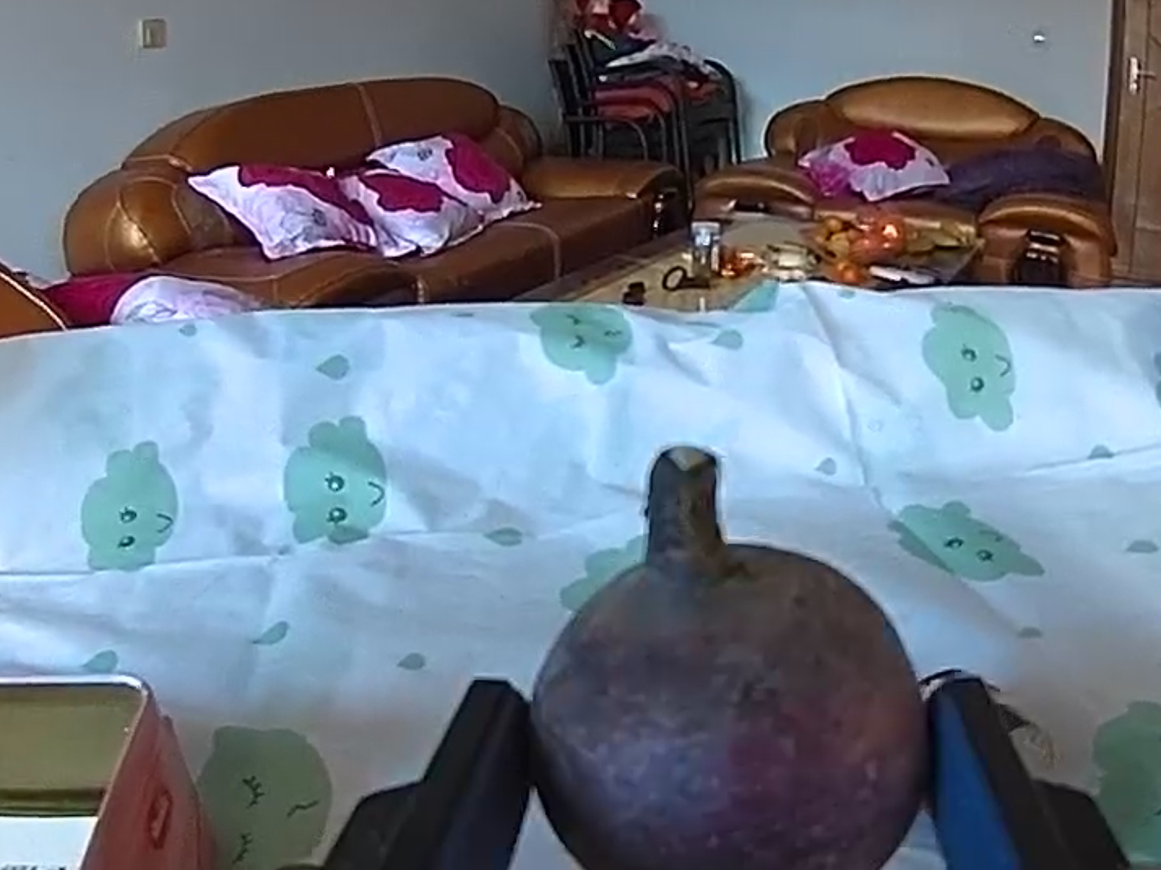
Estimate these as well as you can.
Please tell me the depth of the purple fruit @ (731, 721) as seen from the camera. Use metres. approximately 0.098 m
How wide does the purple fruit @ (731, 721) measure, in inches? approximately 1.7 in
